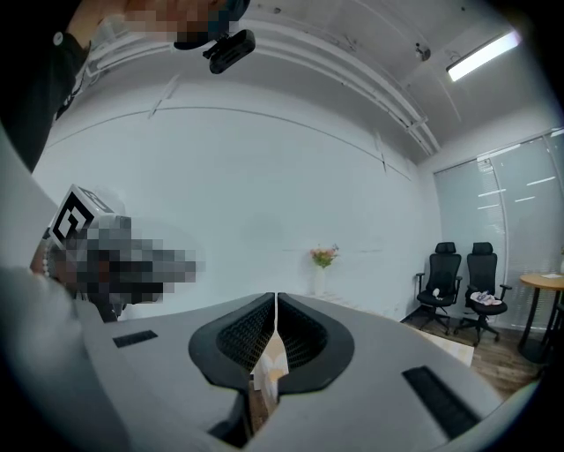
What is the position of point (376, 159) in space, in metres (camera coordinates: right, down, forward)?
(1.133, -0.781, 1.278)

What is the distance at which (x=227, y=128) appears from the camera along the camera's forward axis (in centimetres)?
84.0

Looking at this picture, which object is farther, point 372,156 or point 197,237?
point 372,156

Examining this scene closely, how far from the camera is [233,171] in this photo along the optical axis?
0.826 m

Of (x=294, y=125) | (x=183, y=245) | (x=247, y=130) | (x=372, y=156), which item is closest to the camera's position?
(x=183, y=245)

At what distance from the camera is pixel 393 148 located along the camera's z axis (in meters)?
1.468

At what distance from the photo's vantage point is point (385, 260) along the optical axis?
1.138 m

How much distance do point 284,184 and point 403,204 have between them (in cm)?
160.0

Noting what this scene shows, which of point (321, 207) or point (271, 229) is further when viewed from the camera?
point (321, 207)

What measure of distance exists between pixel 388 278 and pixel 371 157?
1.347 meters

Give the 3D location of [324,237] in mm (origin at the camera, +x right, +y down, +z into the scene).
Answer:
(327, 93, 961)

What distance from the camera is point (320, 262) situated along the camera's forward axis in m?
0.859

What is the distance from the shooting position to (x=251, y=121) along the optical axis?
35.40 inches

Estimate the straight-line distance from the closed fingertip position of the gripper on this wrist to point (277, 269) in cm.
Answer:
77.1

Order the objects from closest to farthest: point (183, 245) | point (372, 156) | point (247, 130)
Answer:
point (183, 245) < point (247, 130) < point (372, 156)

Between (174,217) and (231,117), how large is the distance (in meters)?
0.865

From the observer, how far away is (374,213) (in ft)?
3.769

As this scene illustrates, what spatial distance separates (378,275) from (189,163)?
6.058ft

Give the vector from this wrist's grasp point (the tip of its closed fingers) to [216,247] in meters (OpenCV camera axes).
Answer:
(-0.381, 0.080, 0.644)

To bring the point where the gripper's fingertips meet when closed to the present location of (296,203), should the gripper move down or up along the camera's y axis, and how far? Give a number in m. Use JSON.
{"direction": "up", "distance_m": 0.209}

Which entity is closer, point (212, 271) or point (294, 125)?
point (212, 271)

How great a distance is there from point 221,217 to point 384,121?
282.4 centimetres

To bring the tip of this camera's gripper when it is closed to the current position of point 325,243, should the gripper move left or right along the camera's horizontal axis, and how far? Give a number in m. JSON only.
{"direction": "right", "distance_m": 0.341}

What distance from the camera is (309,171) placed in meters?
0.987

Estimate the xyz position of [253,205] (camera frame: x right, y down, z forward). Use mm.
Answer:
(-177, -130, 841)

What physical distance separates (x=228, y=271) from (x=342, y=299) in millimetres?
744

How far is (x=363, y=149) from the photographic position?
1.226 meters
